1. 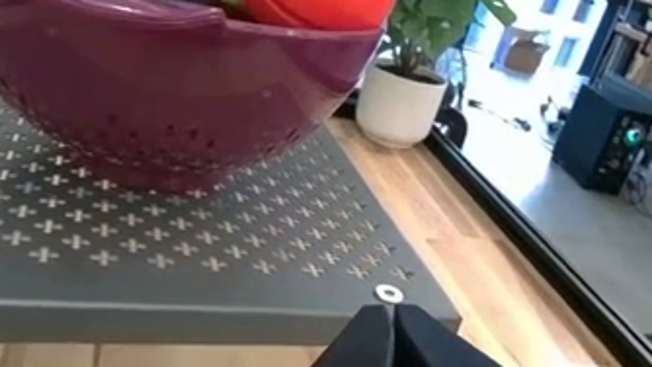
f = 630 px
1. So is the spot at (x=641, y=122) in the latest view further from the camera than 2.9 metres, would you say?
yes
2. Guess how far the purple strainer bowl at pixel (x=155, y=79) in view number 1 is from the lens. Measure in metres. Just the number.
0.16
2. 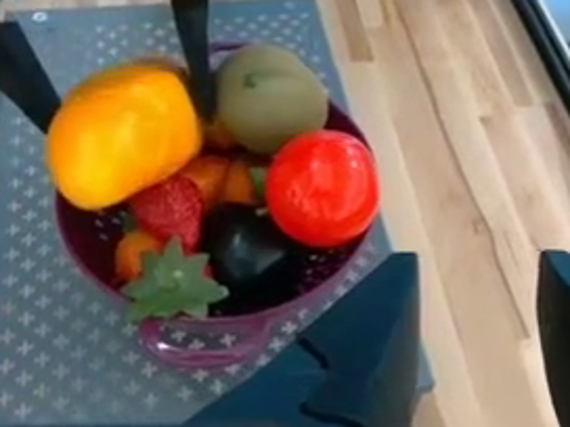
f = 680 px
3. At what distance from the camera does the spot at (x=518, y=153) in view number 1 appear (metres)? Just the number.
4.04
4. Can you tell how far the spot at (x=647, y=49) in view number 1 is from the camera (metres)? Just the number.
3.79
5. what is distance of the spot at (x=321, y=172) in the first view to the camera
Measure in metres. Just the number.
0.28
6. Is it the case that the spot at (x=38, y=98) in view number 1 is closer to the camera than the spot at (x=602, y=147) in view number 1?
yes
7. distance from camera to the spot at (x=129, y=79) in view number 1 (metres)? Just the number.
0.16
